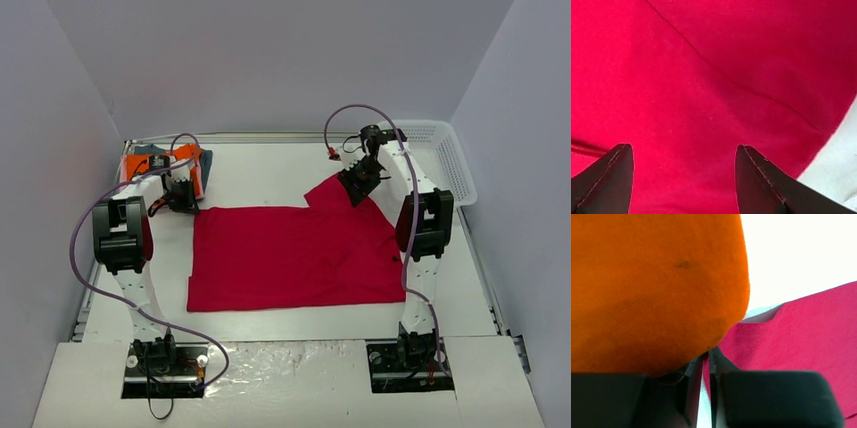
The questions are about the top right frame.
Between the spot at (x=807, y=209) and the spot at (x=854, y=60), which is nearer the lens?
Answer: The spot at (x=807, y=209).
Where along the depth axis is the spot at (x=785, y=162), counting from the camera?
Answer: 23 cm.
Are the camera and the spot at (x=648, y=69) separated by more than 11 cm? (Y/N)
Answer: Y.
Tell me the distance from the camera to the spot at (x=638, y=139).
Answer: 23 cm.
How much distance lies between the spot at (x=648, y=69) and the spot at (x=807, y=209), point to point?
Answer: 14 cm.
